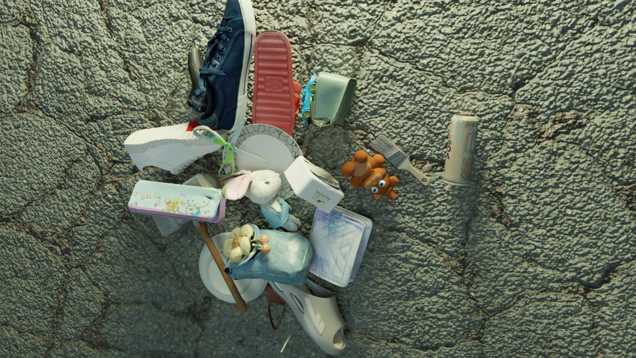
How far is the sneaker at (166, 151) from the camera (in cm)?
104.7
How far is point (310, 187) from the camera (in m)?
0.910
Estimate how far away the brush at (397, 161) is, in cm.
96.4
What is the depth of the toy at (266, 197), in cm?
99.2
